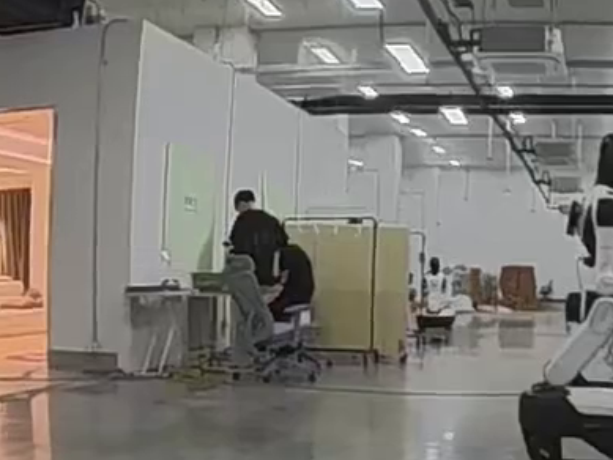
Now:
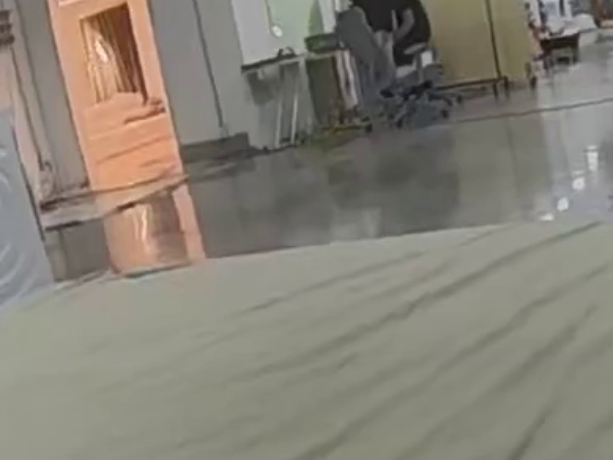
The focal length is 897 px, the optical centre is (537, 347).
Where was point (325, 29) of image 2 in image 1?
[213, 268]
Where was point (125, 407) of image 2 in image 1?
out of view
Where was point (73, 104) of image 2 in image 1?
out of view
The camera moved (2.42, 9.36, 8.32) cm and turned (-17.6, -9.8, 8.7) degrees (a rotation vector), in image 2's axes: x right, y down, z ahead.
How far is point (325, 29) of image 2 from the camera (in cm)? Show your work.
Same point in image 1: (213, 268)
Lens distortion: too large to triangulate
Depth: about 810.8 cm
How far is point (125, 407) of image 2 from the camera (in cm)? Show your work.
Same point in image 1: out of view, so can't triangulate
Depth: about 77.3 cm
